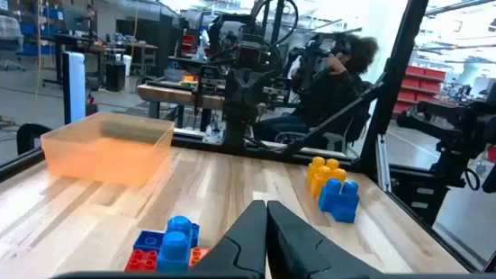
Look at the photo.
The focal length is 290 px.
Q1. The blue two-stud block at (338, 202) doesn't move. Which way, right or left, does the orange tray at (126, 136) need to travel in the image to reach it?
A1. right

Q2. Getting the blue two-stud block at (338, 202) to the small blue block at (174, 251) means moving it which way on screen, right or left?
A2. left

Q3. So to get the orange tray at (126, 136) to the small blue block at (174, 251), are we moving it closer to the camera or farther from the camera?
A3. closer

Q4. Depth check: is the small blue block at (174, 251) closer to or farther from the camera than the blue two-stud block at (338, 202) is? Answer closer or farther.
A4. closer

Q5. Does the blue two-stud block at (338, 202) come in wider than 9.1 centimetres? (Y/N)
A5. N

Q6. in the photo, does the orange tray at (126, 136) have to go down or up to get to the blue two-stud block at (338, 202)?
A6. down

